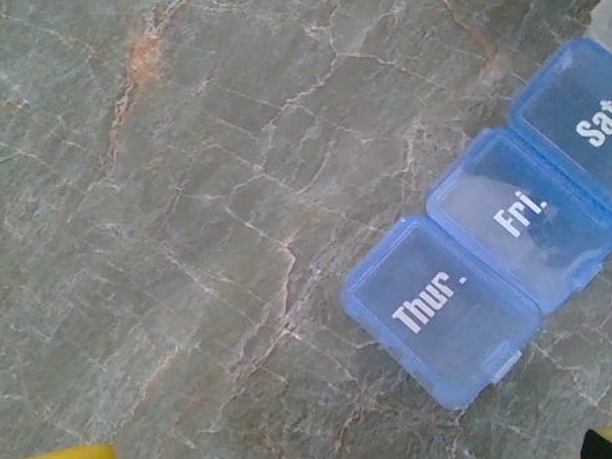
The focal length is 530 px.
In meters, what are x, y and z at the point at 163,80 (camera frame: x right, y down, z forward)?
(-0.042, -0.044, 0.164)

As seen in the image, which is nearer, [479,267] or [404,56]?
[479,267]

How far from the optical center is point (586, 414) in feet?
0.426

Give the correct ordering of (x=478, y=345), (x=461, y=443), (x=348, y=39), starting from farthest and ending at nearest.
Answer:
(x=348, y=39) → (x=461, y=443) → (x=478, y=345)

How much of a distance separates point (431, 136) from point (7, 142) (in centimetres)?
12.8

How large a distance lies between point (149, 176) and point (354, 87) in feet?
0.213

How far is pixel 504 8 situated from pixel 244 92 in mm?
77

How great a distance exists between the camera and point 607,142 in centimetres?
11.7

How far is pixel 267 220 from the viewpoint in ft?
0.499

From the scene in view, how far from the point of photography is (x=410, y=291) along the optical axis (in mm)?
120

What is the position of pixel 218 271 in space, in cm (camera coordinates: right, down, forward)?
(-2.4, 1.2, 15.2)

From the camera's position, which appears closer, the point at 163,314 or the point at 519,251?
the point at 519,251

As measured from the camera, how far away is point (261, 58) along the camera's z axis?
0.159 metres

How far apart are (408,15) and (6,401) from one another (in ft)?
0.530

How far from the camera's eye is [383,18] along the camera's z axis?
15.5 centimetres

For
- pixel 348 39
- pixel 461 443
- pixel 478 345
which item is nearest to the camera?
pixel 478 345

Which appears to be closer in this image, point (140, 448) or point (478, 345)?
point (478, 345)

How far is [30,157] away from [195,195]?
54 millimetres

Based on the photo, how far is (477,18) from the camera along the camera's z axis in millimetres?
150

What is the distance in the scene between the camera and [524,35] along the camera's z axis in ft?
0.482

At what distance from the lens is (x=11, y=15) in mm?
176

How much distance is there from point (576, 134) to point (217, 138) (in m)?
0.096

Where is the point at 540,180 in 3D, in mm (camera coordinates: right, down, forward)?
(54, -11, 119)
